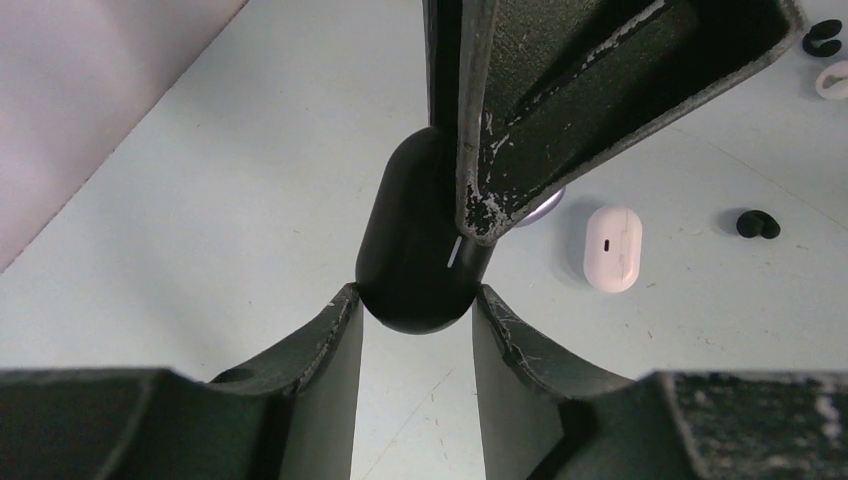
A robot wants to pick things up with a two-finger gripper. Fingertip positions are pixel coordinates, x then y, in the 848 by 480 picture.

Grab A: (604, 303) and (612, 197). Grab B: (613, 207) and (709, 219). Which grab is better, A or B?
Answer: A

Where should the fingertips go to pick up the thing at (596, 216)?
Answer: [[568, 247], [650, 251]]

